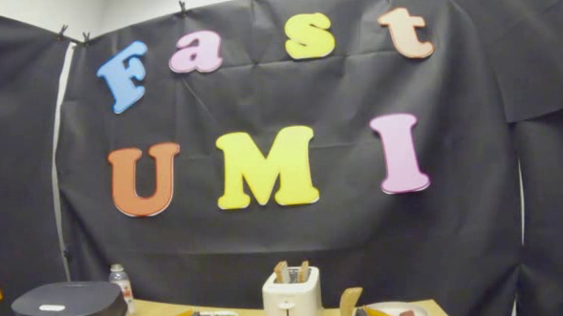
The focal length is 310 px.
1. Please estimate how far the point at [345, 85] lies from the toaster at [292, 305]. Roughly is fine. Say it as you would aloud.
eighty-eight centimetres
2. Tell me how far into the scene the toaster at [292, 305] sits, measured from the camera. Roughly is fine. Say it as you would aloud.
sixty-two centimetres
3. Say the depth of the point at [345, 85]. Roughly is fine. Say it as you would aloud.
one hundred twelve centimetres
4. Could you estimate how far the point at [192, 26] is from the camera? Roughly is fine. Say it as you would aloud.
one hundred twenty-eight centimetres
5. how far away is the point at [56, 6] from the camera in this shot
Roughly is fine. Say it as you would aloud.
one hundred twenty centimetres
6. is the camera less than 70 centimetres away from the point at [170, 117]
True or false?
false
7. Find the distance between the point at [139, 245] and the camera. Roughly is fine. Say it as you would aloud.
one hundred four centimetres
